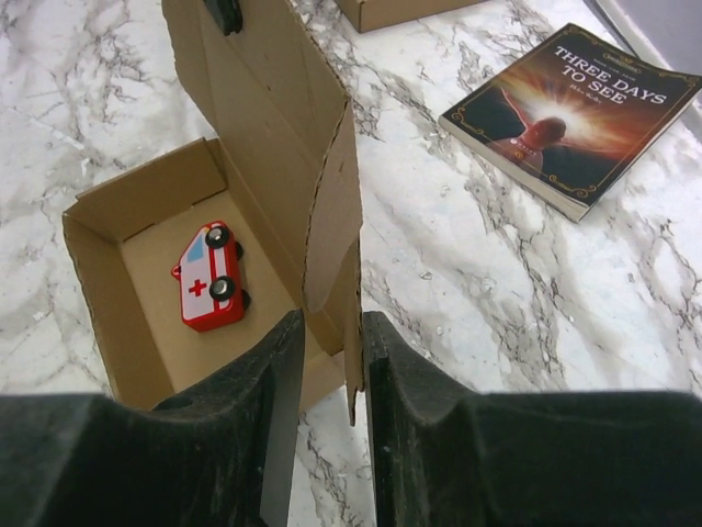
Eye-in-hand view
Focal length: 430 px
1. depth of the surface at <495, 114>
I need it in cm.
37.6 centimetres
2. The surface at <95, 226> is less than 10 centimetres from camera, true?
Nope
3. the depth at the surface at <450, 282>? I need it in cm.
30.8 centimetres
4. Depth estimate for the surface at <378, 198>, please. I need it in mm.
341 millimetres
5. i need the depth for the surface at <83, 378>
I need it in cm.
26.8 centimetres
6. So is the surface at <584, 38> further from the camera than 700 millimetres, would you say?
Nope
